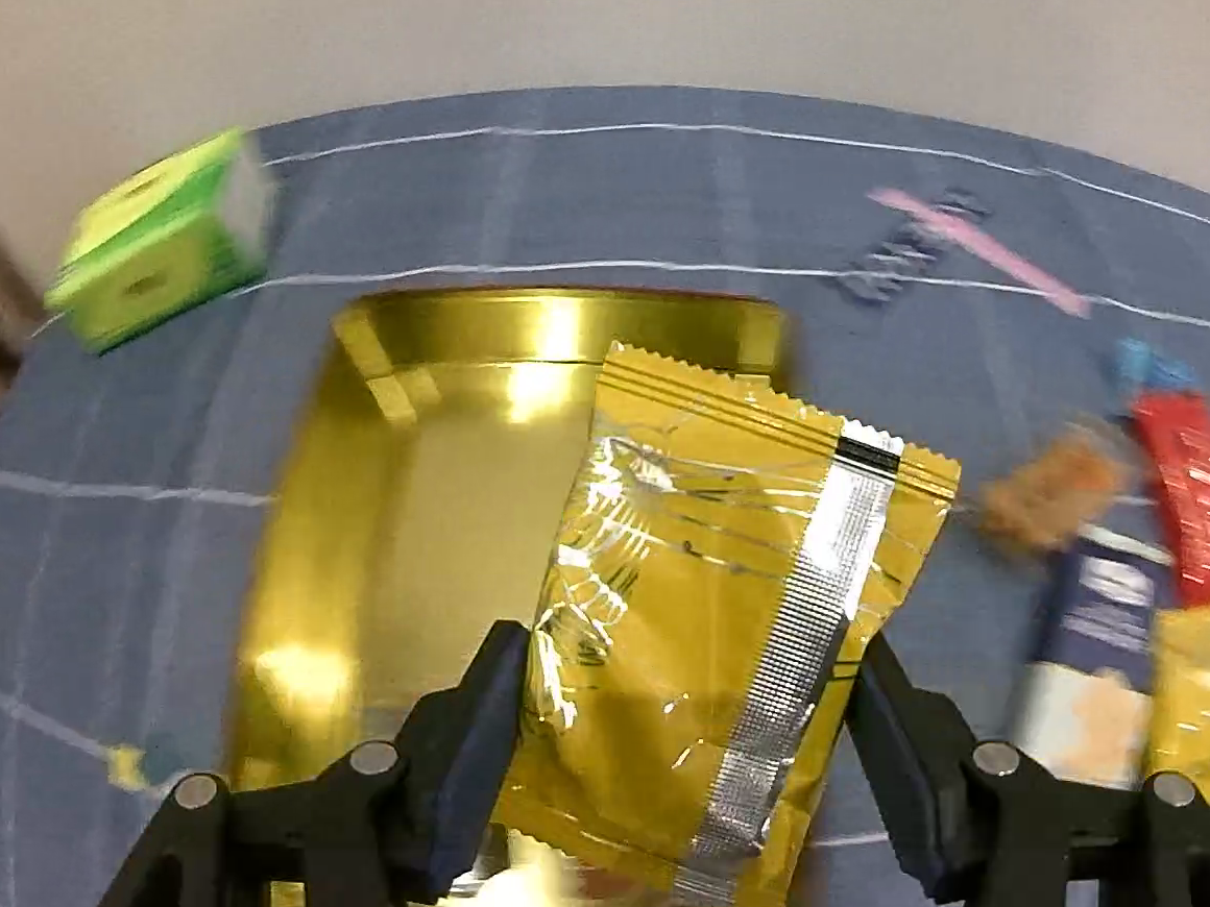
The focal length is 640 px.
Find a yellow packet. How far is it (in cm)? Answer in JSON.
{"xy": [744, 533], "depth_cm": 11.1}
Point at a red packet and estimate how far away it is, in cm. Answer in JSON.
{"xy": [1172, 420], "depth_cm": 24.4}
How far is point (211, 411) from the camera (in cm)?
24.8
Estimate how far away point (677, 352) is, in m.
0.25
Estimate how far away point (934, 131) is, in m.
0.37
